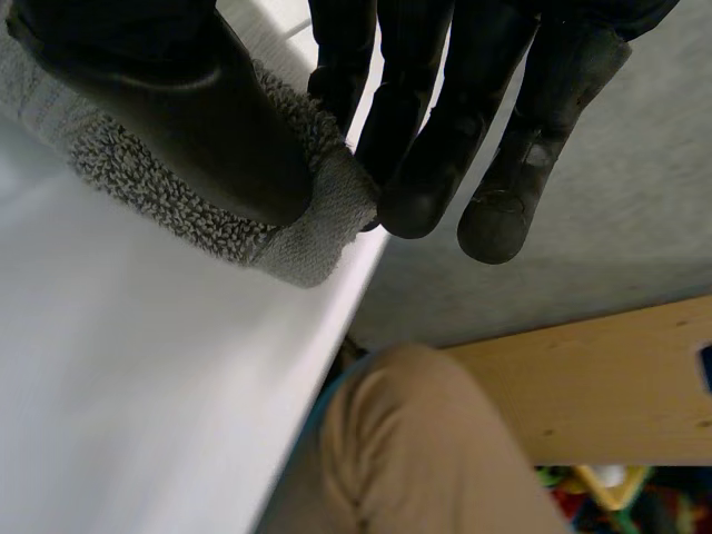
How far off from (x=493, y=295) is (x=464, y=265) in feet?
0.309

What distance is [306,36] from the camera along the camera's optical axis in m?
0.280

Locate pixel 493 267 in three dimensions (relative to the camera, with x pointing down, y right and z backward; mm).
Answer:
(8, 274, -851)

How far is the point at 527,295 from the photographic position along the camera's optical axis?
861 mm

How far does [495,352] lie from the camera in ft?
3.063

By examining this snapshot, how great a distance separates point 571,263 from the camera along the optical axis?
767mm

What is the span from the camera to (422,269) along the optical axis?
0.928 meters

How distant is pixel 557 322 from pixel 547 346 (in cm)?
5.6

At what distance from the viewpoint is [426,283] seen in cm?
95.3

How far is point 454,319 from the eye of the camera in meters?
0.993

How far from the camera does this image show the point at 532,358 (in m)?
0.874

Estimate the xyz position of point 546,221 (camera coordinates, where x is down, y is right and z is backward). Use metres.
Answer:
(-0.069, 0.324, -0.726)

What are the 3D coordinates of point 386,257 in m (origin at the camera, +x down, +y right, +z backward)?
(-0.012, 0.074, -0.946)

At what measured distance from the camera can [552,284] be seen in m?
0.819

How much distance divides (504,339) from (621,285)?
0.255 metres
